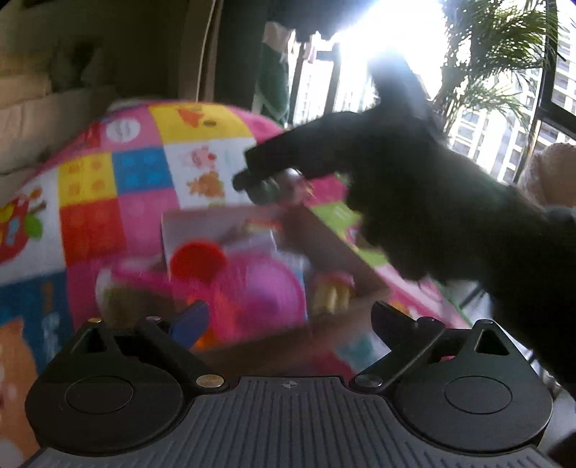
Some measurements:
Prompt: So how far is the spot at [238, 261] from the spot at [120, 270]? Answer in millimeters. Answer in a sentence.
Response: As the crow flies, the spot at [238, 261] to the spot at [120, 270] is 160mm.

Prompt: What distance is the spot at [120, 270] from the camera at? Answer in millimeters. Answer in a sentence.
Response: From where the picture was taken, the spot at [120, 270] is about 286mm away.

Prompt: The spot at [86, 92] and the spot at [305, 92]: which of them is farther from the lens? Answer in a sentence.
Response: Of the spot at [86, 92] and the spot at [305, 92], the more distant from the viewpoint is the spot at [305, 92].

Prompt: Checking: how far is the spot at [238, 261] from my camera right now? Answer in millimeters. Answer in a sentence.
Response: The spot at [238, 261] has a depth from the camera of 273mm.

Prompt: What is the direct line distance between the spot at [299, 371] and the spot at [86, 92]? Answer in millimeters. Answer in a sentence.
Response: A string stretched from the spot at [299, 371] to the spot at [86, 92] would measure 1187mm.

